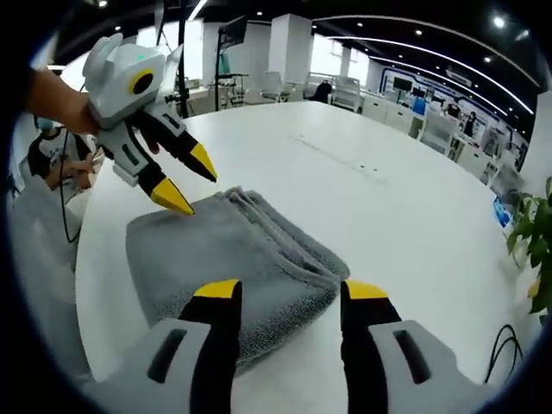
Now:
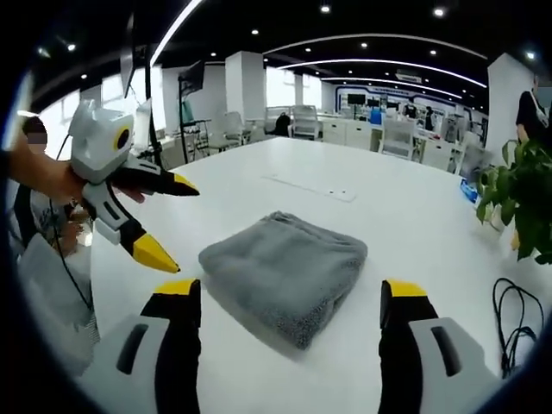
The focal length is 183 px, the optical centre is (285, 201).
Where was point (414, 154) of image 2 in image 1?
[450, 155]
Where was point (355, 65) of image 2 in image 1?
[406, 51]
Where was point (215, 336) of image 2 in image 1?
hidden
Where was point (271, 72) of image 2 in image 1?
[318, 39]
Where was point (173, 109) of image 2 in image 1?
[211, 62]
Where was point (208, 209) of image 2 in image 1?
[219, 160]
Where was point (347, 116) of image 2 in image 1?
[390, 98]
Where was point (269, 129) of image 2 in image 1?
[308, 94]
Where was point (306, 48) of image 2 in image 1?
[358, 23]
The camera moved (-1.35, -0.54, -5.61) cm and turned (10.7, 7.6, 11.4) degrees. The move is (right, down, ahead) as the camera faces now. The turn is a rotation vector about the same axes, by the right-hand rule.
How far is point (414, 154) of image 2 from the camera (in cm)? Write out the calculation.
In image 1: (450, 155)
Lens distortion: too large to triangulate
Depth: about 201.3 cm
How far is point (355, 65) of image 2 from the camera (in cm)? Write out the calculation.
In image 1: (406, 51)
Lens distortion: too large to triangulate
Depth: about 474.1 cm
